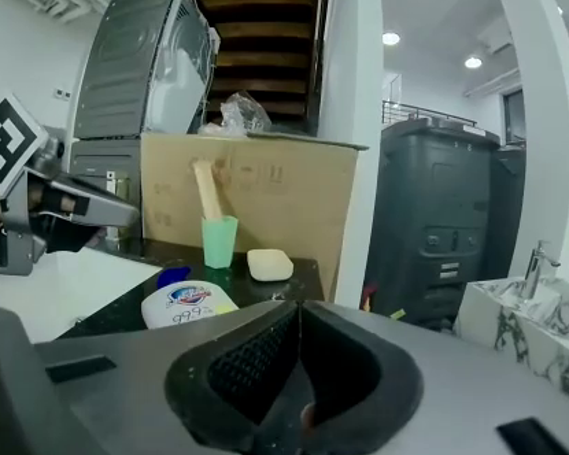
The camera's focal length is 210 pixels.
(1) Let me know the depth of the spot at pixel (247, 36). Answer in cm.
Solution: It's about 133.2 cm away.
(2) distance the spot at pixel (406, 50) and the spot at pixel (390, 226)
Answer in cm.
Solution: They're about 379.1 cm apart.
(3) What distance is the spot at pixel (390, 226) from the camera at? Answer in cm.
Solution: Its depth is about 81.2 cm.
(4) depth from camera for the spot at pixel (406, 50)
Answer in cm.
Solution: Maybe 243.4 cm.
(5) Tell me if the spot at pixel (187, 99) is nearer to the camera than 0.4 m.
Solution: no
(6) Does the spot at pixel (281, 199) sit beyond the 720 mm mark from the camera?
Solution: no
